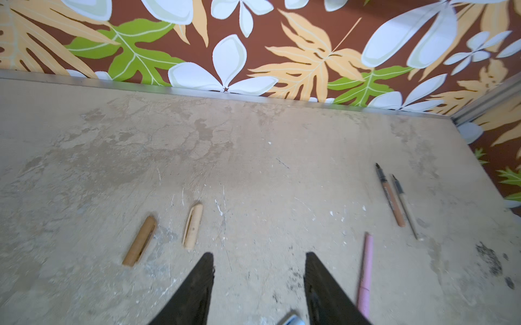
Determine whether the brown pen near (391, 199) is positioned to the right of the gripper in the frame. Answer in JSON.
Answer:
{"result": true}
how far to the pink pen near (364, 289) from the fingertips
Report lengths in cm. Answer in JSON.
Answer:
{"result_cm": 26.9}
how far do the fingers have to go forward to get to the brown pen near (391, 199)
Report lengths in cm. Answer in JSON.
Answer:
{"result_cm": 22.3}
